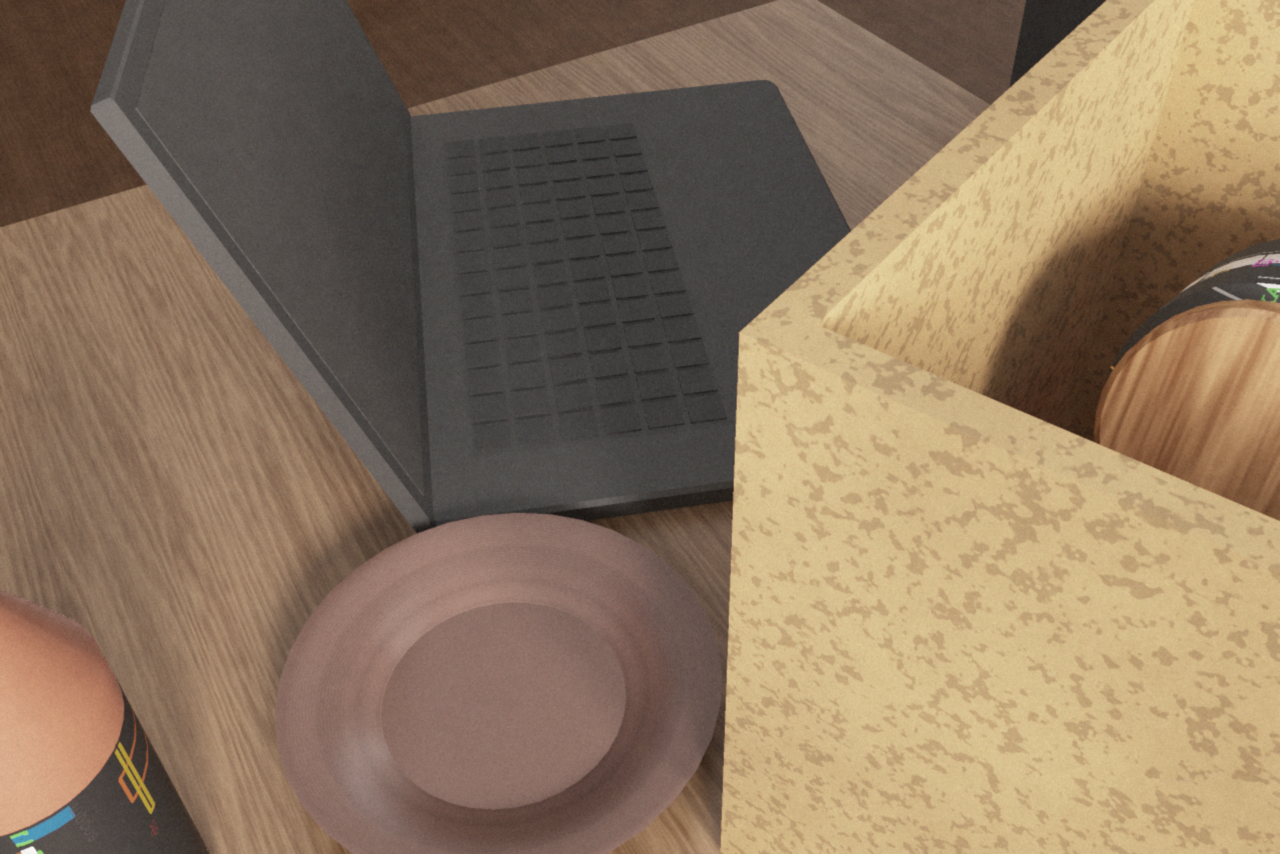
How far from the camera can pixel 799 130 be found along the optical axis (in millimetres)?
727

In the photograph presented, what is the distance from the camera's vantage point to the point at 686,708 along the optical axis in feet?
1.419

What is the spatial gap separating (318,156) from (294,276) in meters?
0.104

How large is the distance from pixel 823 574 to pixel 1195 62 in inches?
9.83

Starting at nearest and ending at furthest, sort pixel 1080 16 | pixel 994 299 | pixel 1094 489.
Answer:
pixel 1094 489 < pixel 994 299 < pixel 1080 16

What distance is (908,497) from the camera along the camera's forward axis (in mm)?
255

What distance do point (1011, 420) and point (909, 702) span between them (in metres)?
0.089

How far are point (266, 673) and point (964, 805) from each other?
0.897 ft

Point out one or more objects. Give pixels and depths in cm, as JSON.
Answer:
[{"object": "laptop", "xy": [476, 254], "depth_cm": 63.9}]

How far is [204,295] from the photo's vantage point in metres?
0.641

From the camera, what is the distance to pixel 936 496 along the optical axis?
24.9 centimetres

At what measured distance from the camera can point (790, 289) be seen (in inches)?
10.57

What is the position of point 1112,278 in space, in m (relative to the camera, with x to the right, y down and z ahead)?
(0.184, -0.058, 0.481)

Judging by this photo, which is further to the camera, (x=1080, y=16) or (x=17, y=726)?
(x=1080, y=16)

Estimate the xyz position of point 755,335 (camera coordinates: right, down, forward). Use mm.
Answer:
(24, -19, 257)

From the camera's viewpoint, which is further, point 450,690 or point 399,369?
point 399,369

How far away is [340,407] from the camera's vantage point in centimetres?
45.3

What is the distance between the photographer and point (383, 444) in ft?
1.572
